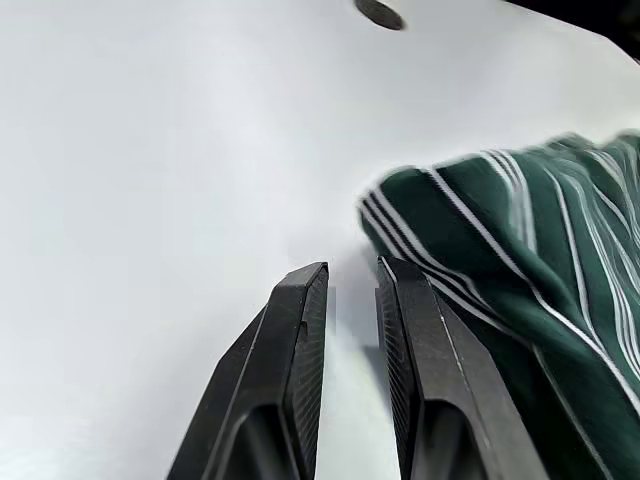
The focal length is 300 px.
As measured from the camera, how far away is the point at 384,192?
4.12 inches

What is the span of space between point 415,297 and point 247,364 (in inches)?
1.56

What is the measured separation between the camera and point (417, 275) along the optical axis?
0.259 ft

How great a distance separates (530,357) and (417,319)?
0.163 feet

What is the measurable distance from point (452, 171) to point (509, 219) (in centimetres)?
2.3

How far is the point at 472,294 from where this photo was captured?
3.78 inches

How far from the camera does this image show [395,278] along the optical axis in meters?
0.078

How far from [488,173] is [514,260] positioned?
0.028 m

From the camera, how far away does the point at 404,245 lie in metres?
0.105

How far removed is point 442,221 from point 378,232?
0.023 metres

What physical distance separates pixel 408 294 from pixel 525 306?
0.134 feet

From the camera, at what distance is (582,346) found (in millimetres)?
81

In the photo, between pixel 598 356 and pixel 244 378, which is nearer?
pixel 244 378

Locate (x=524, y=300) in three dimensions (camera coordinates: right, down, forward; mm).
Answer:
(56, 13, 87)

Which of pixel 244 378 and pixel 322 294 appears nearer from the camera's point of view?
pixel 244 378

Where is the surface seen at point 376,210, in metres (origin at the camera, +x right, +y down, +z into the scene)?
(0.017, -0.016, 0.108)

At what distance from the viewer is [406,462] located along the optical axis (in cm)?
6.3

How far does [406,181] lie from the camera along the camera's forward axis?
99 mm

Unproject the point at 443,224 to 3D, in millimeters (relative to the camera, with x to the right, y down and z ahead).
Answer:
(36, -10, 95)

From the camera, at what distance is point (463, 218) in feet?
0.300
